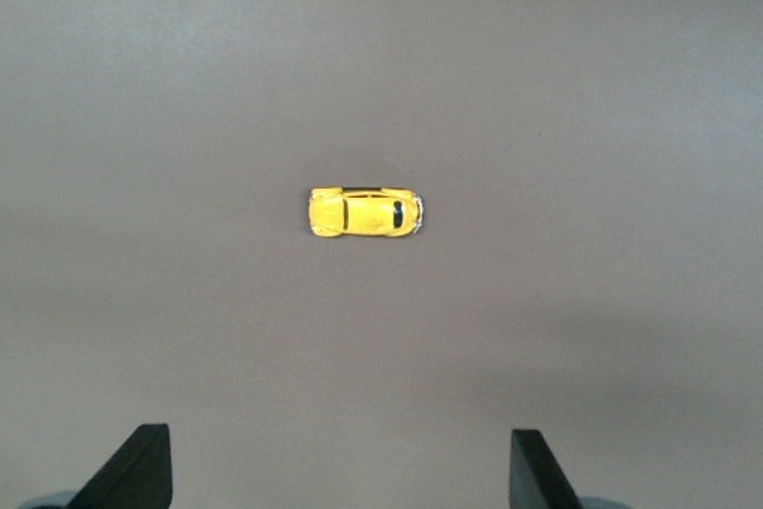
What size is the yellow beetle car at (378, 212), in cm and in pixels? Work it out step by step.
Physical size ~ 10.8 cm
Edges: (308, 212), (422, 212)
Apparent size = 422 - 308 = 114 px
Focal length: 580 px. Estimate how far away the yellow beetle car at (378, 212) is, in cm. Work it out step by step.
Distance = focal length * physical size / apparent size = 580 * 10.8 / 114 = 54.9 cm
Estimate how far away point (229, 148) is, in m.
0.57
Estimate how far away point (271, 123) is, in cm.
56.6
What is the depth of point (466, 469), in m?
0.62
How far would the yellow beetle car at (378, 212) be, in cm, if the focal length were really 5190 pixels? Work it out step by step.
Distance = focal length * physical size / apparent size = 5190 * 10.8 / 114 = 491.7 cm
